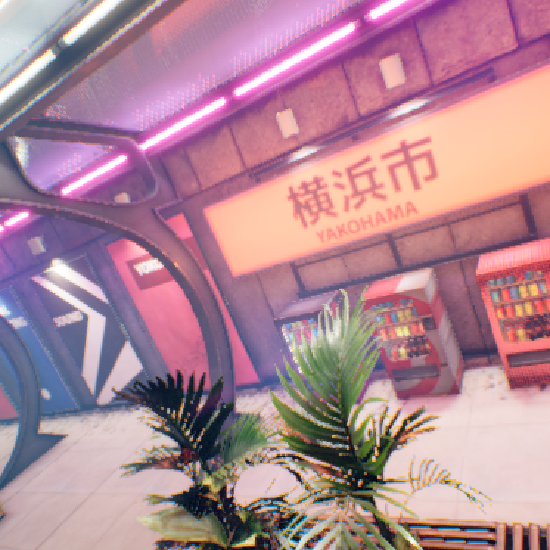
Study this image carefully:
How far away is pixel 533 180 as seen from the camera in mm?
7148

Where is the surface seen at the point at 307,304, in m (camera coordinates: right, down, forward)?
(0.63, 0.61, 9.23)

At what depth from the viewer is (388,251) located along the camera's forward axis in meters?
8.77

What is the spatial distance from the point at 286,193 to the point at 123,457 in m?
7.16

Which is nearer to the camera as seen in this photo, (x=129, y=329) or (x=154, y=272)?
(x=154, y=272)

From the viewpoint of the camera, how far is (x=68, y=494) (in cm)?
1008

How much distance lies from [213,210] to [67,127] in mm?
3084

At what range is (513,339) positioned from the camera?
7.39 metres

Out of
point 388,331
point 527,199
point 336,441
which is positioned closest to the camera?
point 336,441

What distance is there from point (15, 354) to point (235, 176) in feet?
27.9

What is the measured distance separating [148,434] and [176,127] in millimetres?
7349

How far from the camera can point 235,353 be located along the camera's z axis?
11.1 m

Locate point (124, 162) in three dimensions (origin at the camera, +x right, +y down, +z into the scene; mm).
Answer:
(-2958, -2167, 9391)

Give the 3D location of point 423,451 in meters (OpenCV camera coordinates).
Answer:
(2.23, 2.67, 6.95)

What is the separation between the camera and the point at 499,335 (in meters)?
7.38

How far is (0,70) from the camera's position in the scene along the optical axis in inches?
945

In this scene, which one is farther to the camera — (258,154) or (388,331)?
(258,154)

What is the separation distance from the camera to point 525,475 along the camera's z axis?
5.81m

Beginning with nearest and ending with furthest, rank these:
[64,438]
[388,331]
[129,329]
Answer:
[388,331] → [129,329] → [64,438]

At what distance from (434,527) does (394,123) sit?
602 centimetres

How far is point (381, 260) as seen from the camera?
889 centimetres

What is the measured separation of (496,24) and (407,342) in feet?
16.3

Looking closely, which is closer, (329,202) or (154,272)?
(329,202)
